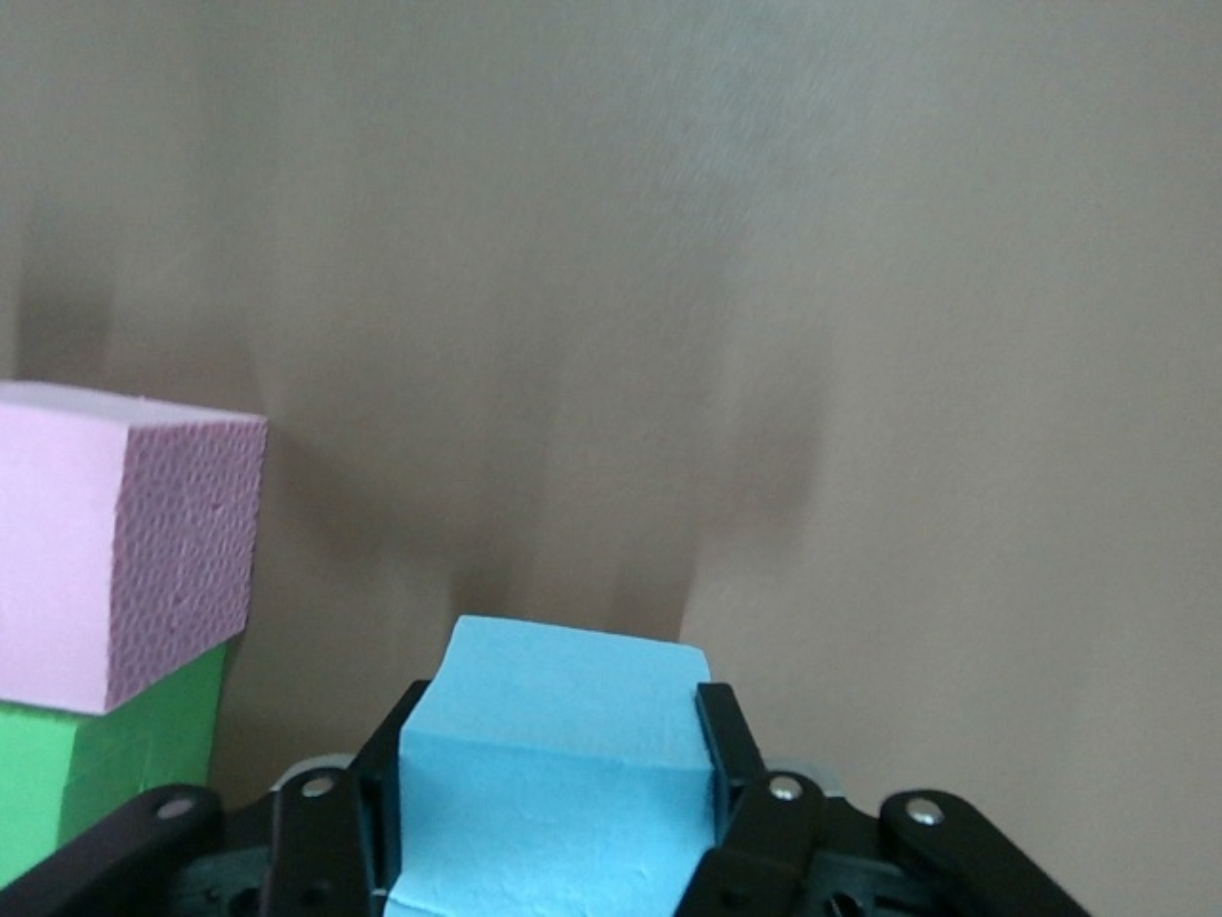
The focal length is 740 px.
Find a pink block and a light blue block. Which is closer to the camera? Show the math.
Pink block: pixel (128, 495), depth ≈ 14.8 cm
Light blue block: pixel (558, 772), depth ≈ 12.3 cm
Compare the depths: 12.3 < 14.8
Closer to the camera: light blue block
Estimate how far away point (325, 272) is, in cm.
19.9
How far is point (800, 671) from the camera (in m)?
0.208
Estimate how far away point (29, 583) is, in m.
0.145
